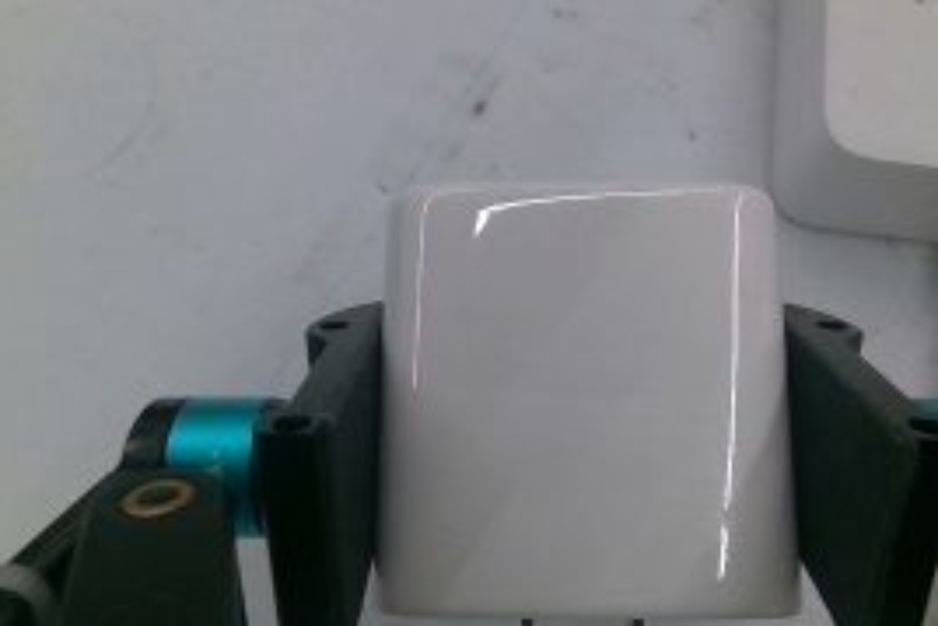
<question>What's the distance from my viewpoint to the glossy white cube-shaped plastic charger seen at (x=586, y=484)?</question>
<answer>74mm.</answer>
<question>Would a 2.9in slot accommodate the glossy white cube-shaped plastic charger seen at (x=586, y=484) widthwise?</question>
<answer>Yes.</answer>
